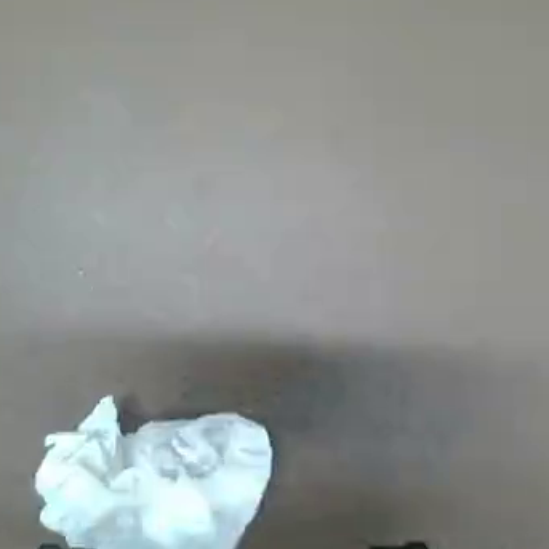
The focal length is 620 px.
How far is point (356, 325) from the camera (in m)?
0.236
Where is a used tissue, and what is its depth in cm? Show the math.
Position in the image: (162, 496)
Edges: (37, 492), (249, 520)
Span in pixels = sqrt((249 - 37)^2 + (520 - 492)^2) = 214 px
Real span: about 7.7 cm
Depth = focal length * real span / span in pixels = 620 * 7.7 / 214 = 22.3 cm
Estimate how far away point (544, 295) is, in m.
0.238
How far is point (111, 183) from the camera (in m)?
0.227
